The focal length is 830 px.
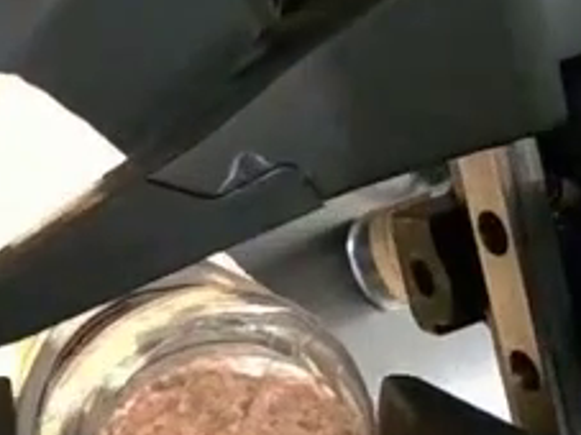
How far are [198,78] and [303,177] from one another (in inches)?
13.45

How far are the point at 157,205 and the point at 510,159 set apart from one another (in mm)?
47

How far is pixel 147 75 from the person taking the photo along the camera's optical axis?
39.0 centimetres

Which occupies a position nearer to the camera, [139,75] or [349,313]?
[139,75]

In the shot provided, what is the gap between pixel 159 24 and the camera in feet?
1.35

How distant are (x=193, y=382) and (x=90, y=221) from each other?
2.0 cm

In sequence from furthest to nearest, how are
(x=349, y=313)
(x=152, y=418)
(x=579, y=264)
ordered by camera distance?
1. (x=349, y=313)
2. (x=579, y=264)
3. (x=152, y=418)

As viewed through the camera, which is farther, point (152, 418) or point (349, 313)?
point (349, 313)

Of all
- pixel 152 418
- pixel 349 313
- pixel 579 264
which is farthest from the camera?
pixel 349 313

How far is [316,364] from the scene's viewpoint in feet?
0.31

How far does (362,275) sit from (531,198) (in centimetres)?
36.3

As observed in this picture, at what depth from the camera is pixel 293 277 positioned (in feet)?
1.41

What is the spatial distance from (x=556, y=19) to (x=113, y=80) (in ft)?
0.98

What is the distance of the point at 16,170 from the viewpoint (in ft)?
0.97

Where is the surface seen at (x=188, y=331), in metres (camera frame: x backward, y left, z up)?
(-0.092, 0.011, -0.013)

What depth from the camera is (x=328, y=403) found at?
92 millimetres

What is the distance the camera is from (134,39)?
39.1 centimetres

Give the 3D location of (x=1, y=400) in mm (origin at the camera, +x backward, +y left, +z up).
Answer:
(-93, 34, -21)

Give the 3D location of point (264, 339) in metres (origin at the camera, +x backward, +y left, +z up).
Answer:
(-0.092, 0.003, -0.013)

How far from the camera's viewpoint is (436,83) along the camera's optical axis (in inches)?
3.46

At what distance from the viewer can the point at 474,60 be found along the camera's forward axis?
0.09m

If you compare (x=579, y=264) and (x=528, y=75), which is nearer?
(x=528, y=75)
